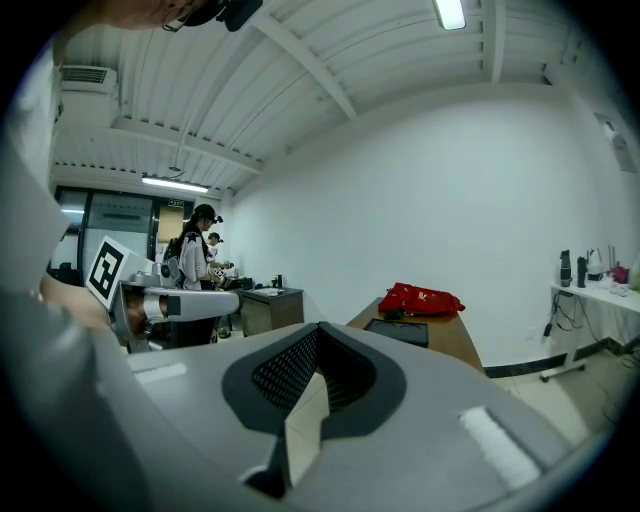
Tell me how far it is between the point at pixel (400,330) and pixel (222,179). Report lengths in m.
3.87 m
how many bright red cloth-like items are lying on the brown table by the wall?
there's one.
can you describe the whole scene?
it's a wide, distorted view of a white room with a ribbed ceiling and strip lights, with a grey device with black mesh in the foreground. a brown table with a bright red cloth-like item on it stands by the wall, and a white table with assorted items is on the right. on the left, people wearing dark caps stand near another table, in front of some glass panels.
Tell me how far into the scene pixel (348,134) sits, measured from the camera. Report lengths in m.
1.42 m
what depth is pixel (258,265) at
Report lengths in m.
2.41 m
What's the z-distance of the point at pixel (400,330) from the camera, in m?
0.50 m
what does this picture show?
a fisheye view from a gripper-mounted camera in a white-walled room, with tables along the walls and people standing in the background.
